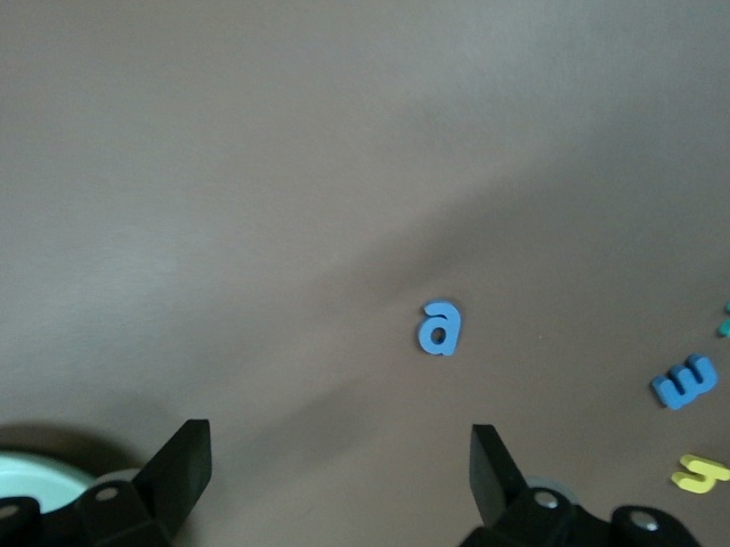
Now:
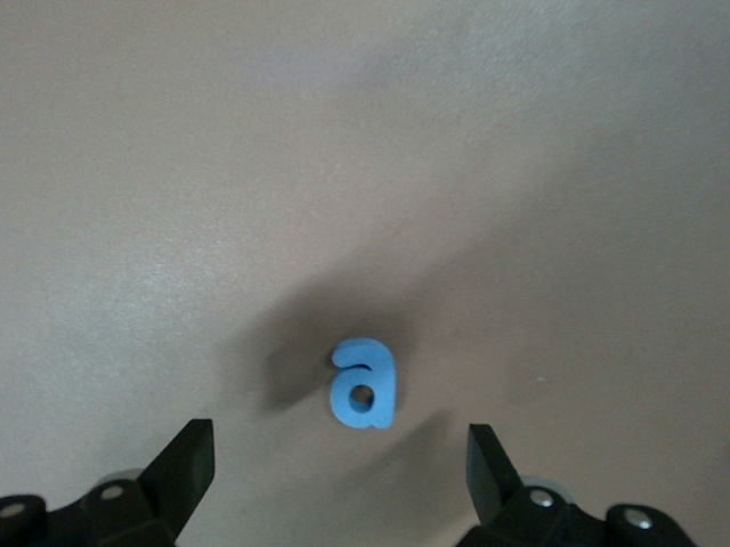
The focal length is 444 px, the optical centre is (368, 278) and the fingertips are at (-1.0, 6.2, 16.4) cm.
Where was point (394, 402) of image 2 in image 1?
[457, 340]
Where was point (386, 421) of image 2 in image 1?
[450, 351]
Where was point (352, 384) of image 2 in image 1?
[434, 326]
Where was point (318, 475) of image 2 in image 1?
[402, 382]
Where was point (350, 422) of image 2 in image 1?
[429, 349]
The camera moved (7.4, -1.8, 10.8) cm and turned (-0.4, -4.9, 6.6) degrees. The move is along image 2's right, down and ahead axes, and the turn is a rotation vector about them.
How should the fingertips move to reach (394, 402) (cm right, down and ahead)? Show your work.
In image 1: (457, 340)
Lens distortion: small
Without the rotation = (457, 340) rotated by (0.4, 4.9, -6.6) degrees = (504, 325)
Shift in x = 504 - 394 = 110 px
Pixels from centre = 504 - 368 = 136 px
Depth = (focal length * move right - pixels from centre * move ahead) / shift = (444 * 7.4 - 136 * 10.8) / 110 = (3285.6 - 1468.8) / 110 = 1816.8 / 110 = 16.5 cm
Right of the camera = (x - centre x) * depth / focal length = (394 - 368) * 16.5 / 444 = 1.0 cm
Down from the camera = (y - centre y) * depth / focal length = (402 - 278) * 16.5 / 444 = 4.6 cm
From the fingertips = (right, down, depth) - fingertips = (1.0, 4.6, 16.5) - (-1.0, 6.2, 16.4) = (2.0, -1.6, 0.1) cm
Would the fingertips close on that exact spot? maybe
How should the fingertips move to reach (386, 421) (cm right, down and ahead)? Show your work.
In image 1: (450, 351)
Lens distortion: small
Without the rotation = (450, 351) rotated by (0.4, 4.9, -6.6) degrees = (498, 337)
Shift in x = 498 - 386 = 112 px
Pixels from centre = 498 - 368 = 130 px
Depth = (focal length * move right - pixels from centre * move ahead) / shift = (444 * 7.4 - 130 * 10.8) / 112 = (3285.6 - 1404) / 112 = 1881.6 / 112 = 16.8 cm
Right of the camera = (x - centre x) * depth / focal length = (386 - 368) * 16.8 / 444 = 0.7 cm
Down from the camera = (y - centre y) * depth / focal length = (421 - 278) * 16.8 / 444 = 5.4 cm
From the fingertips = (right, down, depth) - fingertips = (0.7, 5.4, 16.8) - (-1.0, 6.2, 16.4) = (1.7, -0.8, 0.4) cm
Would the fingertips close on that exact spot? maybe
